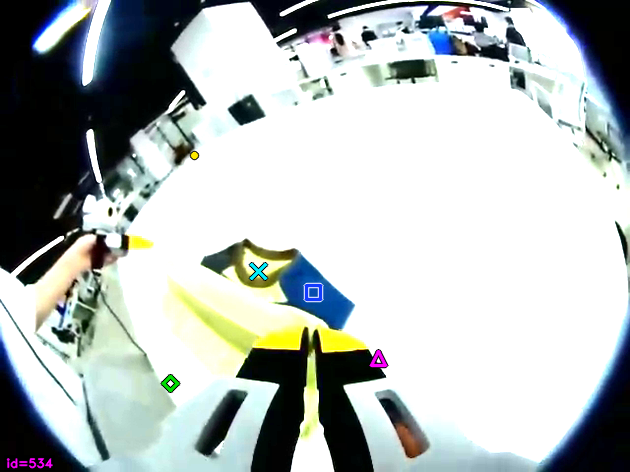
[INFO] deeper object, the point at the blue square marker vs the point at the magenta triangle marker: point at the blue square marker
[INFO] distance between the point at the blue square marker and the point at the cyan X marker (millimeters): 104
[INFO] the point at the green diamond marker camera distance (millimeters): 238
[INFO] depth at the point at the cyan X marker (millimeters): 309
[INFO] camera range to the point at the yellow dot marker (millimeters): 1506
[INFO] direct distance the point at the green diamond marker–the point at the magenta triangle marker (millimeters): 353
